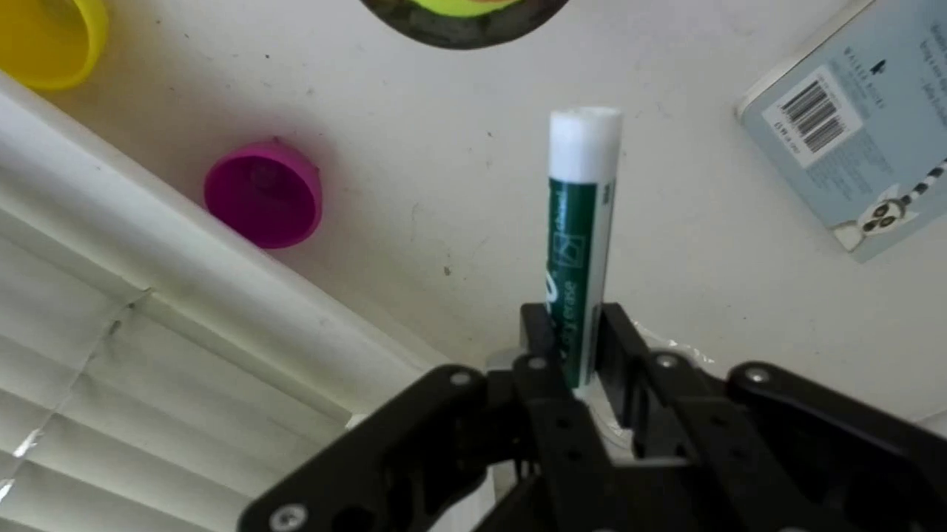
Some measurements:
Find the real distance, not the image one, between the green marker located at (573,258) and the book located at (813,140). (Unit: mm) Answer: 244
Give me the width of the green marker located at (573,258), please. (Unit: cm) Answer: 1.6
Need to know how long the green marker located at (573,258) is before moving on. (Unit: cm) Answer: 8.1
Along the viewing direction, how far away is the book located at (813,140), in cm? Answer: 31.0
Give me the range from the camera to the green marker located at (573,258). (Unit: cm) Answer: 14.7
